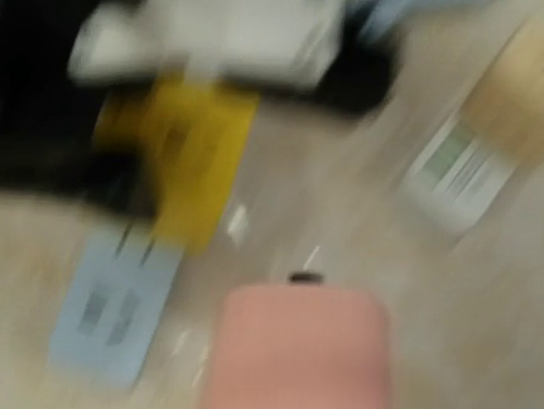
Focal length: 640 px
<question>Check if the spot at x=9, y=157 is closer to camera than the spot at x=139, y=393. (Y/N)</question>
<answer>Y.</answer>
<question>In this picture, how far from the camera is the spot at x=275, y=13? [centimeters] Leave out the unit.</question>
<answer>17.8</answer>
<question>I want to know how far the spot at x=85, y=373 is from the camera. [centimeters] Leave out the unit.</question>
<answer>29.7</answer>
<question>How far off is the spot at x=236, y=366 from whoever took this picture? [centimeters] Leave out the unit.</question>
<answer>8.4</answer>
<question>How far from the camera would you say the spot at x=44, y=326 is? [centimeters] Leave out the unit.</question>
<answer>30.0</answer>
